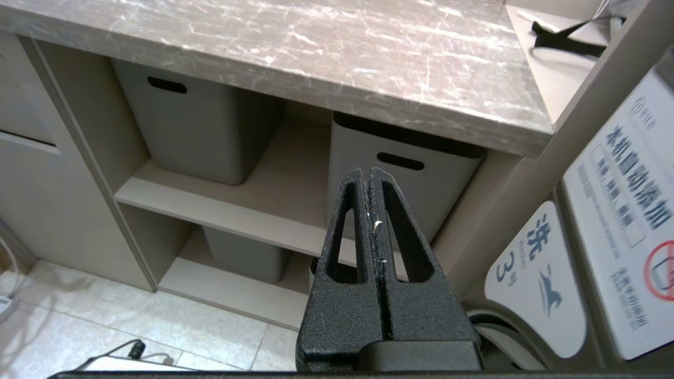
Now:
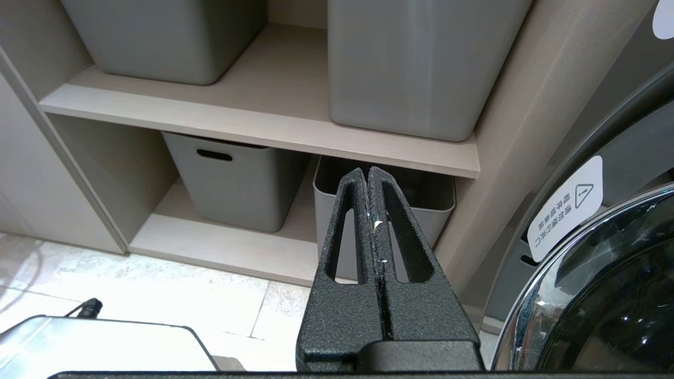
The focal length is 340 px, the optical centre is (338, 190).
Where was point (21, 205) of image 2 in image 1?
[79, 249]
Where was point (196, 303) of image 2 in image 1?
[208, 339]
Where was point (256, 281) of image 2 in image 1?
[257, 323]
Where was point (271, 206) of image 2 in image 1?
[275, 265]
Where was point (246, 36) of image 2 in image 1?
[268, 137]
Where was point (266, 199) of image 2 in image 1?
[272, 260]
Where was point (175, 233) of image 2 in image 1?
[194, 276]
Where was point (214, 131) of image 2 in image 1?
[240, 229]
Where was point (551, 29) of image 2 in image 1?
[467, 220]
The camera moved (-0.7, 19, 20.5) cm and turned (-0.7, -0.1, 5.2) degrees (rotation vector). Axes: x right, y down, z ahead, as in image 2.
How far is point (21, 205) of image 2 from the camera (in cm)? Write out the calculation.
Match in image 1: (79, 249)
Lens distortion: small
With the camera's turn undone = (79, 249) rotated by (0.7, 0.1, -5.2) degrees = (87, 268)
Parallax in x = 87 - 21 = 66 px
Pixels from centre = 87 - 338 = -251 px
Depth = (focal length × move right - pixels from centre × move ahead) / parallax = (340 × (-0.7) - (-251) × 20.5) / 66 = (-238 - (-5145.5)) / 66 = 4907.5 / 66 = 74.4 cm
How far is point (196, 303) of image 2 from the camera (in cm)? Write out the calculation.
Match in image 1: (208, 339)
Lens distortion: small
With the camera's turn undone = (208, 339) rotated by (0.7, 0.1, -5.2) degrees = (223, 345)
Parallax in y = 345 - 303 = 42 px
Pixels from centre = 345 - 190 = 155 px
Depth = (focal length × move down - pixels from centre × move ahead) / parallax = (340 × 19 - 155 × 20.5) / 42 = (6460 - 3177.5) / 42 = 3282.5 / 42 = 78.2 cm
